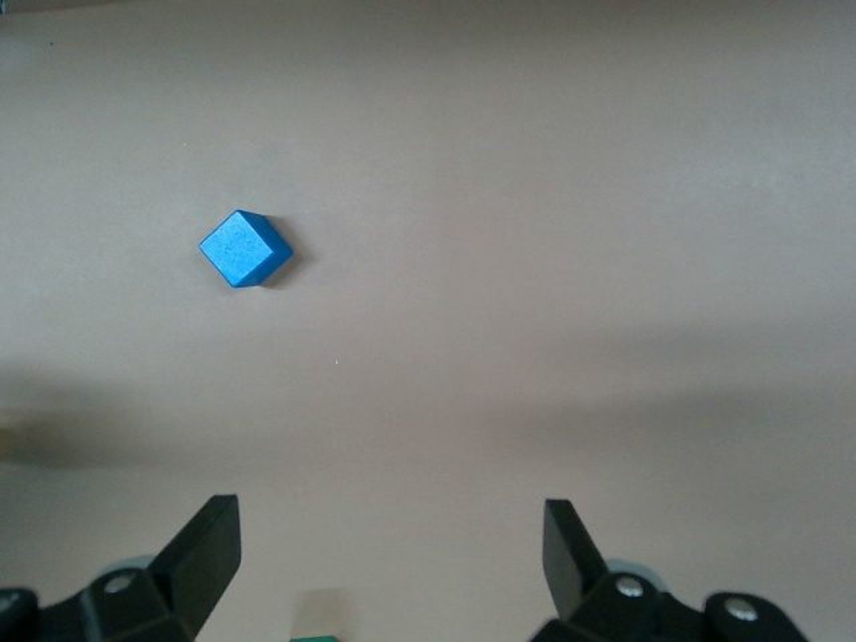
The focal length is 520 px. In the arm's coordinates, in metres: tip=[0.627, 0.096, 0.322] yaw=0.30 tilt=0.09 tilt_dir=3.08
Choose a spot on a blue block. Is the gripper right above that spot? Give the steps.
Blue block: at (248, 249)
Spot straight below the gripper: (445, 357)
Offset right in the picture: about -0.164 m
Offset up in the picture: about 0.101 m
Picture right, in the arm's axes = (cos(yaw), sin(yaw)) = (cos(0.30), sin(0.30)) = (0.955, 0.296)
Picture up, in the arm's axes = (-sin(yaw), cos(yaw)) = (-0.296, 0.955)
Move = offset right * picture right + offset up * picture up = -0.164 * (0.955, 0.296) + 0.101 * (-0.296, 0.955) = (-0.187, 0.048) m
Target = tip + move = (0.627, 0.096) + (-0.187, 0.048) = (0.440, 0.144) m
Distance to move = sqrt((-0.187)^2 + 0.048^2) = 0.193 m
Lined up (within 0.02 m)? 0.193 >= 0.02, so no
